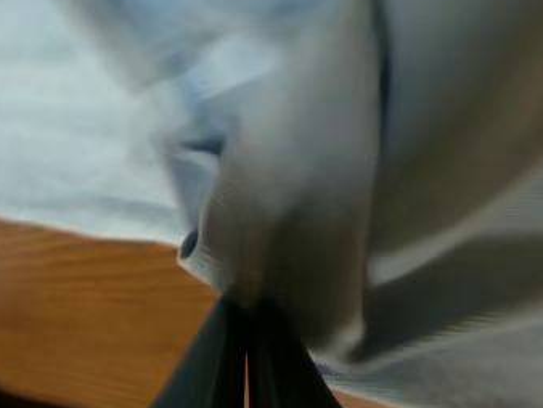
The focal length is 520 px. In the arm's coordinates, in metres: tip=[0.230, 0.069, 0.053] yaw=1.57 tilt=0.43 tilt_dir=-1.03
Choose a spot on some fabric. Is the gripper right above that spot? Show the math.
Fabric: pixel (301, 55)
Where the gripper would land: (324, 147)
Offset right in the picture ≈ -0.010 m
Offset up in the picture ≈ 0.022 m
Picture right, in the arm's axes = (cos(yaw), sin(yaw)) = (cos(1.57), sin(1.57)) = (0.001, 1.000)
Picture up, in the arm's axes = (-sin(yaw), cos(yaw)) = (-1.000, 0.001)
Move = offset right · picture right + offset up · picture up = -0.010 · (0.001, 1.000) + 0.022 · (-1.000, 0.001) = (-0.022, -0.010) m
Target = tip + move = (0.230, 0.069) + (-0.022, -0.010) = (0.208, 0.059) m
Distance to move = √((-0.022)² + (-0.010)²) = 0.024 m
Lined up (within 0.02 m)? 0.024 ≥ 0.02, so no
